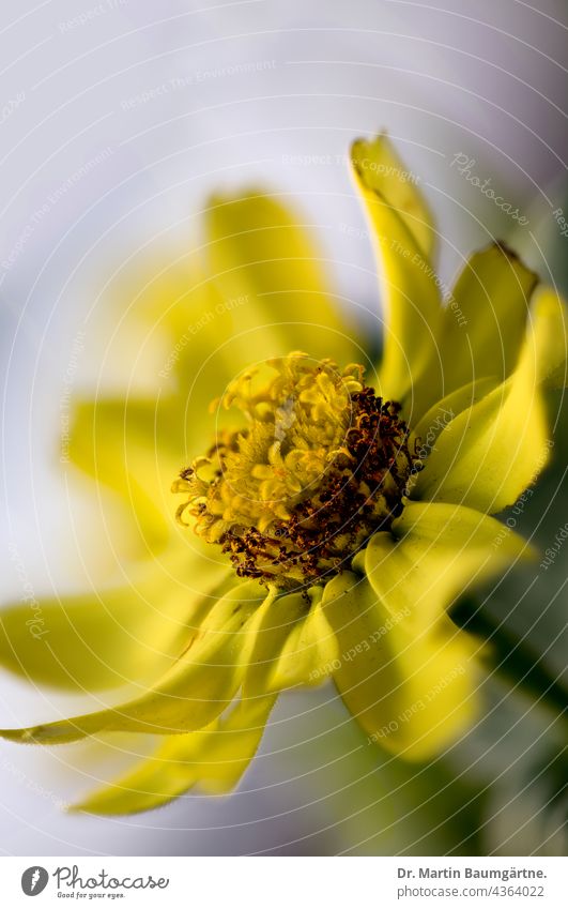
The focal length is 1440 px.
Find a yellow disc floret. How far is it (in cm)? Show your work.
Pixel: (298, 471)
Opposite edges: (230, 555), (369, 388)
Span in the image = sqrt((369 - 230)^2 + (555 - 388)^2) = 217 px
Real span ≈ 1.2 cm
Depth = focal length * real span / span in the image = 1440 * 1.2 / 217 = 8.0 cm
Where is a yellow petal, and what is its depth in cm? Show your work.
Pixel: (401, 268)
Opposite edges: (382, 135), (423, 407)
Span in the image = sqrt((423 - 382)^2 + (407 - 135)^2) = 275 px
Real span ≈ 1.6 cm
Depth = focal length * real span / span in the image = 1440 * 1.6 / 275 = 8.4 cm
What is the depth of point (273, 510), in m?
0.081
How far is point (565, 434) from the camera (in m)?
0.079
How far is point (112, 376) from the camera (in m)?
0.088
